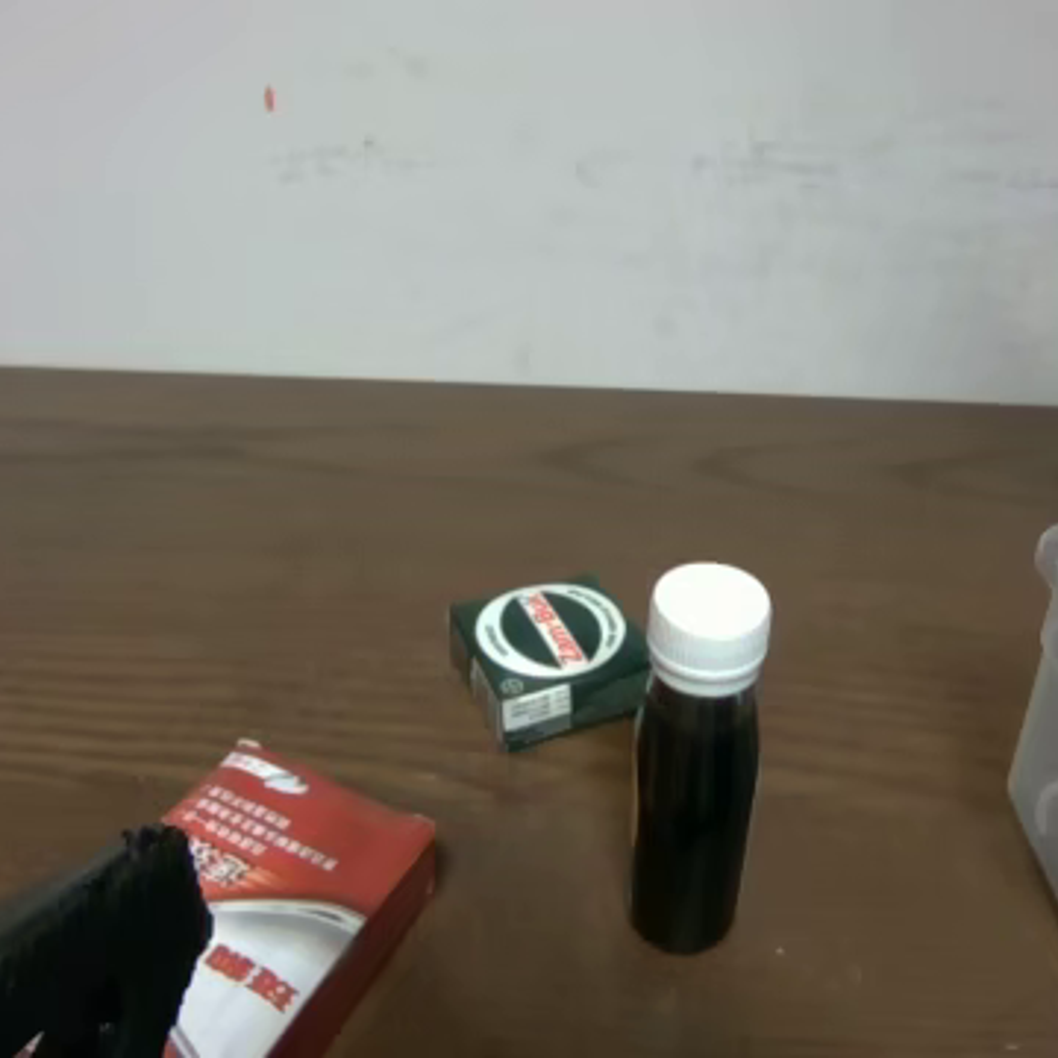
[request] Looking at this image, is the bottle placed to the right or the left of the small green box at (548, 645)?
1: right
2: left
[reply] 1
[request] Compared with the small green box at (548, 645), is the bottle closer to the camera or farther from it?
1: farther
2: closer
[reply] 2
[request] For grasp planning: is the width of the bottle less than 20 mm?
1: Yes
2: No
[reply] 2
